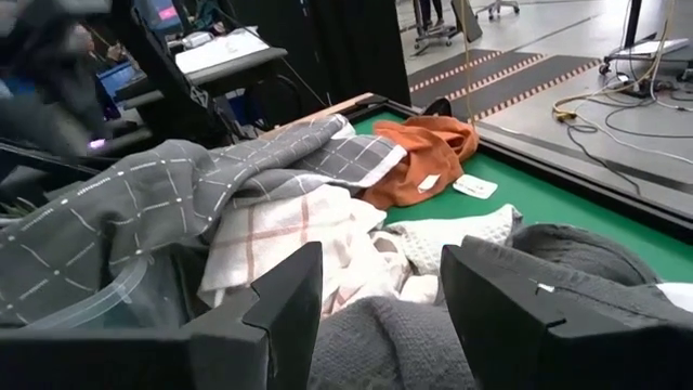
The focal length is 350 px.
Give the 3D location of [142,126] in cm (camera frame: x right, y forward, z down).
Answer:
(-58.5, 97.4, -19.6)

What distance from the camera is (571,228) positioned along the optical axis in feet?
0.822

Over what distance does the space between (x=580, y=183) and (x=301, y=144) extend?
0.336 m

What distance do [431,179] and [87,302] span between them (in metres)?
0.390

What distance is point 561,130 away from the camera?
7.259 ft

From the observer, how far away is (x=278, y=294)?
7.0cm

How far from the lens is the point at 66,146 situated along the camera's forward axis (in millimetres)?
286

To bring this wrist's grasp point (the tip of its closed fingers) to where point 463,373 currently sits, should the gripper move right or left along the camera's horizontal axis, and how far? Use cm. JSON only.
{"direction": "right", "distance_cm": 2.9}

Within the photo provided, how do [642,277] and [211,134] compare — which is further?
[211,134]

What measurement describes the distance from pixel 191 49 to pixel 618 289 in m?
1.510

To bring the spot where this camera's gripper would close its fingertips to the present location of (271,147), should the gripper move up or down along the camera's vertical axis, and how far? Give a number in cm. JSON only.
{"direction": "up", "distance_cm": 8.0}

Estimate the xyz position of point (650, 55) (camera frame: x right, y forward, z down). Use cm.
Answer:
(209.8, 244.5, -98.9)

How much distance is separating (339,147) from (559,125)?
7.532ft

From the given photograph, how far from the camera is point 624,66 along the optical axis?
2.590 m

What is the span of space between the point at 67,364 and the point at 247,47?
1256 millimetres

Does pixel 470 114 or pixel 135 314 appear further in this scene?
pixel 470 114

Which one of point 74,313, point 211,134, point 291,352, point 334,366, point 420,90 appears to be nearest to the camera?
point 291,352

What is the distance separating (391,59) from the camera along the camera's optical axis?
2175 millimetres

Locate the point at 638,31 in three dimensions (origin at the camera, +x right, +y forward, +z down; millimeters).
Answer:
(2412, 2929, -1385)

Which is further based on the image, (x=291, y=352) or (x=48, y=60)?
(x=48, y=60)

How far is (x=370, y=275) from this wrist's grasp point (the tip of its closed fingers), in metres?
0.169

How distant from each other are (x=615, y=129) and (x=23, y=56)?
2579 mm

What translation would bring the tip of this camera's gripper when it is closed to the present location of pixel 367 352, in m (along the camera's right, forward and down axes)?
(-0.003, 0.057, 0.056)

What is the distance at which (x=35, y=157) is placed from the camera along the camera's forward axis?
0.566 meters

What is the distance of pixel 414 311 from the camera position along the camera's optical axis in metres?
0.161

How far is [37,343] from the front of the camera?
0.034 metres

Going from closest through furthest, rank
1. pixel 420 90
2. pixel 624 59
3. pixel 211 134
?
1. pixel 211 134
2. pixel 624 59
3. pixel 420 90
